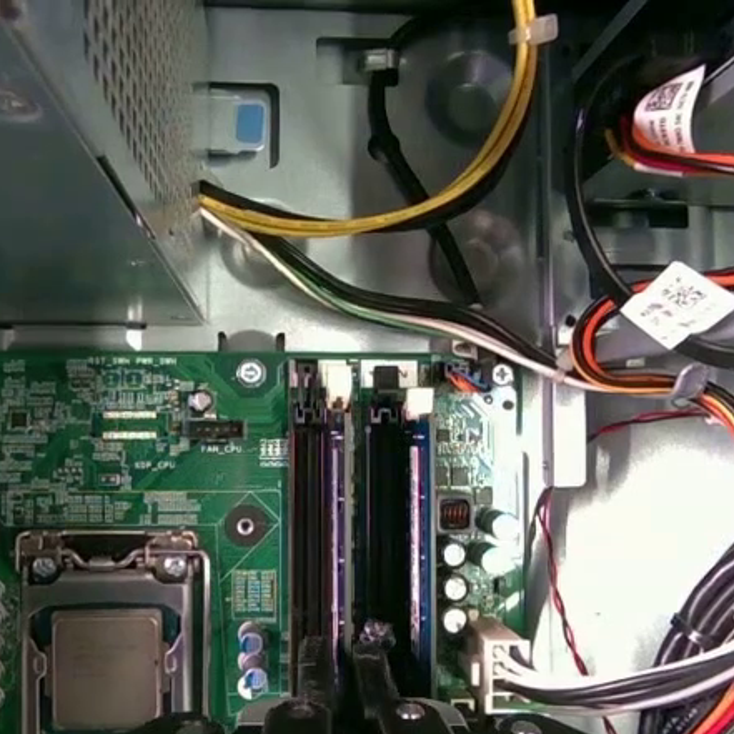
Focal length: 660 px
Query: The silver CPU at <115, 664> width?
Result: 31 millimeters
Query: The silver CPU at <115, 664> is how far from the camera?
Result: 180 millimeters
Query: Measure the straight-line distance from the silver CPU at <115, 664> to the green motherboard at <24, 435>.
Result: 69 millimeters
